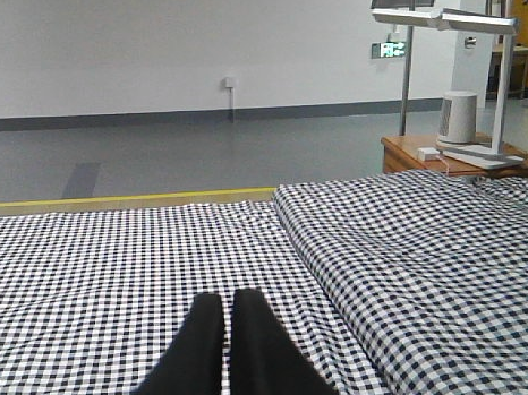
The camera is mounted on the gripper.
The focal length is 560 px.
Question: Find the distance between the white cylinder at <458, 122> and the camera. Answer in m. Roughly is fine.
Answer: The depth is 2.0m.

Question: Before I go further, how long is the white cylinder at <458, 122>, in m? Roughly is fine.
Answer: I'd guess 0.2m.

